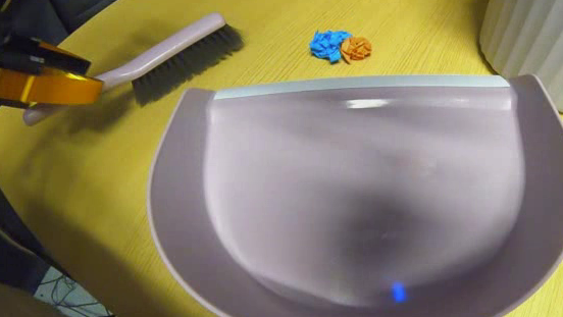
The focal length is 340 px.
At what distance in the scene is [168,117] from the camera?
343 millimetres

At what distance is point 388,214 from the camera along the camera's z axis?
0.496ft

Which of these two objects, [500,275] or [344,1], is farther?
[344,1]

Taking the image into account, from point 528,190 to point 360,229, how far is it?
9.0 cm

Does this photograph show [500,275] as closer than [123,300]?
Yes

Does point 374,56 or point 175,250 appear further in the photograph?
point 374,56

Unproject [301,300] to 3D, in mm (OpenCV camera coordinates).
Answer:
(7, 77, 145)

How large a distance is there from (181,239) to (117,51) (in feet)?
1.53

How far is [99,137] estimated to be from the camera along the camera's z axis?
1.172 feet

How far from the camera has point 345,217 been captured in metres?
0.16

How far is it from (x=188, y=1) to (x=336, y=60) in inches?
14.26

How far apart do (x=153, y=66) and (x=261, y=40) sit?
14.4 centimetres

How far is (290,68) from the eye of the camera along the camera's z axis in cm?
34.9

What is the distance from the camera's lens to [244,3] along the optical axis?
1.525 feet

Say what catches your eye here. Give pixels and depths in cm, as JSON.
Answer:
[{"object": "scraps", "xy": [341, 47], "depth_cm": 33.1}, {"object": "broom", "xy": [159, 60], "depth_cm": 31.7}]

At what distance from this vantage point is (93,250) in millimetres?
272

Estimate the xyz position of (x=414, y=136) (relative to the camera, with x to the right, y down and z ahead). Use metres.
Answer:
(0.068, -0.014, 0.159)

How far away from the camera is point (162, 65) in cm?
33.7
